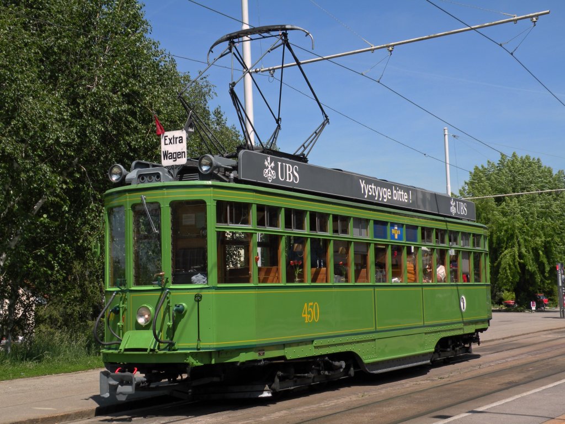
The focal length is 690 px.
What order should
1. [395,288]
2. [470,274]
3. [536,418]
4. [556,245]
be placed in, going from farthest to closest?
[556,245]
[470,274]
[395,288]
[536,418]

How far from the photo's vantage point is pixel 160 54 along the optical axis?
18.1 m

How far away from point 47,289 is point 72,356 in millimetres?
2502

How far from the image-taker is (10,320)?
57.7 ft

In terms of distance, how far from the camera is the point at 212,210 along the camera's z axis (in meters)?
8.65

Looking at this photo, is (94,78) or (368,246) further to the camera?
(94,78)

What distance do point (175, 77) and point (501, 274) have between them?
26.5 meters

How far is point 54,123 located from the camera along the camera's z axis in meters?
14.0

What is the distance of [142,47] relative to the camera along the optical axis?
56.0ft

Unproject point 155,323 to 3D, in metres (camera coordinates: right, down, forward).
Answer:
(-1.54, 1.35, 8.34)

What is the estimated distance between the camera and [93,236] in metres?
15.6

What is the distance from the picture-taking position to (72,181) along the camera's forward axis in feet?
54.0

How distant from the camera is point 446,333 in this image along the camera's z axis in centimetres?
1350

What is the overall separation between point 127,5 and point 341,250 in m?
9.92

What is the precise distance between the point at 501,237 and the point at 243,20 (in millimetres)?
29958

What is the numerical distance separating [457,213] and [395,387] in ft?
16.2

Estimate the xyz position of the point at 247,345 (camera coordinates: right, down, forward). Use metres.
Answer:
(-0.44, 1.70, 8.74)

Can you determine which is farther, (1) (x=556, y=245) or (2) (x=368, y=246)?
(1) (x=556, y=245)

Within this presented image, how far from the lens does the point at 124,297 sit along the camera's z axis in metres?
8.89

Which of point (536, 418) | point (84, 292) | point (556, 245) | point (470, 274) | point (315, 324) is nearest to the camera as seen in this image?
point (536, 418)

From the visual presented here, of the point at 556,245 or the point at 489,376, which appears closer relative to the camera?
the point at 489,376

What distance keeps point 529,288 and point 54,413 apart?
3741cm

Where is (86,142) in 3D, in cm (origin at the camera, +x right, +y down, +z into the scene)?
(-450, -160, 1579)
